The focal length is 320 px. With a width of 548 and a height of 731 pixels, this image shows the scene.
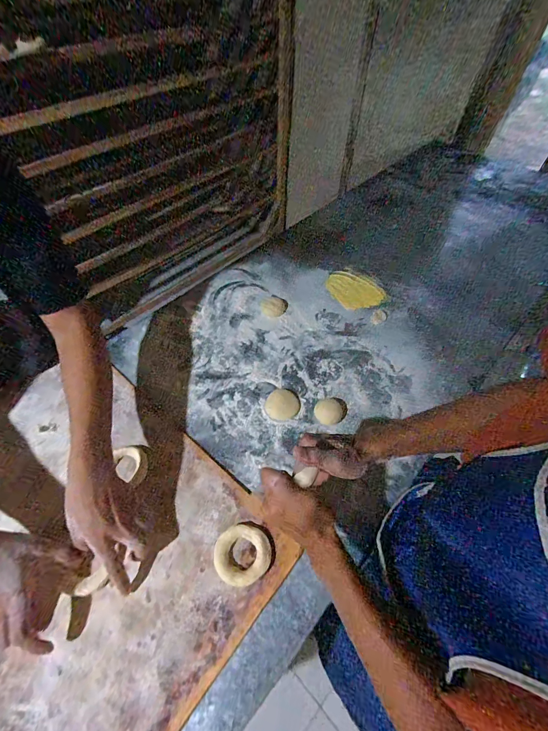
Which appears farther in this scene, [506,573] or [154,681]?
[154,681]

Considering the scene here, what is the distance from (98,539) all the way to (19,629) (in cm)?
11.8

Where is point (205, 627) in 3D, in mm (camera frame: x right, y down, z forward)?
(-90, 341, 412)

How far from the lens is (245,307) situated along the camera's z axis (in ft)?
2.444

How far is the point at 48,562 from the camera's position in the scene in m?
0.414

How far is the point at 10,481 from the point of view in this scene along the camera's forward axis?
1.683ft

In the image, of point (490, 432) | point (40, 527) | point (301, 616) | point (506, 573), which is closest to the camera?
point (506, 573)

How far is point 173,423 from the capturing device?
22.52 inches

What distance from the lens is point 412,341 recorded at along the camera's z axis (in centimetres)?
66.6

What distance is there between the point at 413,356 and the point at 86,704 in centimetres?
70.9

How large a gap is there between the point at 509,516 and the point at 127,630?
477 mm

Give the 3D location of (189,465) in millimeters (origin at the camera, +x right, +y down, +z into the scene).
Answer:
(-140, 168, 529)

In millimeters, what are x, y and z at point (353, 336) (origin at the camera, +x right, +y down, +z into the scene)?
(174, -64, 691)

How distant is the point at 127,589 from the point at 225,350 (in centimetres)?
42.3

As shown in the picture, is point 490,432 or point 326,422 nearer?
point 490,432

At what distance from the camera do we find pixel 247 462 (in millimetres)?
542

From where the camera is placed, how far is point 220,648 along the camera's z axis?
1.312 ft

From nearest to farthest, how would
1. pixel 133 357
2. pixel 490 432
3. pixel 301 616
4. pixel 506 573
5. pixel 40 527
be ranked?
pixel 506 573, pixel 490 432, pixel 301 616, pixel 40 527, pixel 133 357

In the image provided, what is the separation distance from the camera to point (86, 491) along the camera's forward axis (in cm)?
42.1

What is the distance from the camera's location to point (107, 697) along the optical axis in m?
0.375

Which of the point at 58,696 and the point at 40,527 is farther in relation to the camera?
the point at 40,527

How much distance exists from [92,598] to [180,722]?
0.180 metres

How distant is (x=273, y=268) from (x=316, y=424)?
0.421 m
